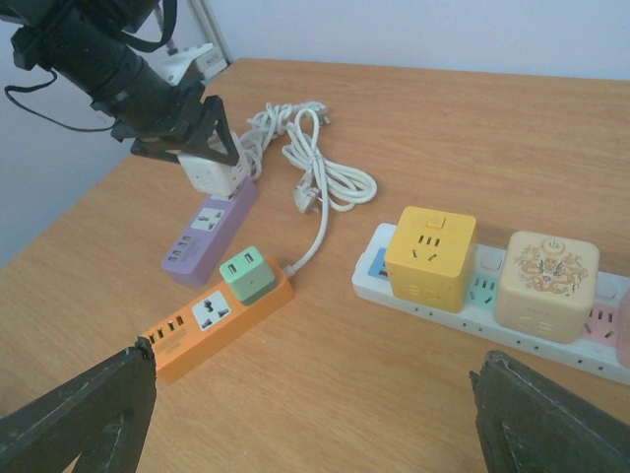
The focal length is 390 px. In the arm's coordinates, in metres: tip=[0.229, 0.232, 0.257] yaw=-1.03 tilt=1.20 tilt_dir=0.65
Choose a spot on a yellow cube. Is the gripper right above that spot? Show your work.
Yellow cube: at (429, 255)
Spot straight below the gripper: below the image
Offset right in the image ≈ 0.048 m
Offset up in the image ≈ 0.146 m
Image right, in the arm's axes = (cos(yaw), sin(yaw)) = (cos(-1.03), sin(-1.03)) = (0.515, -0.857)
Image up, in the arm's axes = (-sin(yaw), cos(yaw)) = (0.857, 0.515)
Move = offset right × image right + offset up × image up = 0.048 × (0.515, -0.857) + 0.146 × (0.857, 0.515) = (0.150, 0.034) m
New position = tip + move = (0.229, 0.232) + (0.150, 0.034) = (0.379, 0.266) m
Distance to move = √(0.150² + 0.034²) = 0.154 m
Lined up (within 0.02 m)? 0.154 ≥ 0.02, so no
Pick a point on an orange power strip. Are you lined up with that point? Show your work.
Orange power strip: at (215, 319)
Spot straight below the gripper: below the image
Offset right in the image ≈ -0.159 m
Offset up in the image ≈ 0.150 m
Image right, in the arm's axes = (cos(yaw), sin(yaw)) = (cos(-1.03), sin(-1.03)) = (0.515, -0.857)
Image up, in the arm's axes = (-sin(yaw), cos(yaw)) = (0.857, 0.515)
Move = offset right × image right + offset up × image up = -0.159 × (0.515, -0.857) + 0.150 × (0.857, 0.515) = (0.047, 0.214) m
New position = tip + move = (0.229, 0.232) + (0.047, 0.214) = (0.276, 0.446) m
Distance to move = √(0.047² + 0.214²) = 0.219 m
Lined up (within 0.02 m)? 0.219 ≥ 0.02, so no
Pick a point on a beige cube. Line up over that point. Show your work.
Beige cube: at (547, 281)
Spot straight below the gripper: below the image
Offset right in the image ≈ 0.118 m
Offset up in the image ≈ 0.111 m
Image right, in the arm's axes = (cos(yaw), sin(yaw)) = (cos(-1.03), sin(-1.03)) = (0.515, -0.857)
Image up, in the arm's axes = (-sin(yaw), cos(yaw)) = (0.857, 0.515)
Move = offset right × image right + offset up × image up = 0.118 × (0.515, -0.857) + 0.111 × (0.857, 0.515) = (0.156, -0.044) m
New position = tip + move = (0.229, 0.232) + (0.156, -0.044) = (0.385, 0.188) m
Distance to move = √(0.156² + (-0.044)²) = 0.162 m
Already lined up (within 0.02 m)? 0.162 ≥ 0.02, so no
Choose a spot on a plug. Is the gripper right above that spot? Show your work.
Plug: at (248, 275)
Spot straight below the gripper: below the image
Offset right in the image ≈ -0.110 m
Offset up in the image ≈ 0.169 m
Image right, in the arm's axes = (cos(yaw), sin(yaw)) = (cos(-1.03), sin(-1.03)) = (0.515, -0.857)
Image up, in the arm's axes = (-sin(yaw), cos(yaw)) = (0.857, 0.515)
Move = offset right × image right + offset up × image up = -0.110 × (0.515, -0.857) + 0.169 × (0.857, 0.515) = (0.088, 0.181) m
New position = tip + move = (0.229, 0.232) + (0.088, 0.181) = (0.317, 0.413) m
Distance to move = √(0.088² + 0.181²) = 0.201 m
Lined up (within 0.02 m)? 0.201 ≥ 0.02, so no
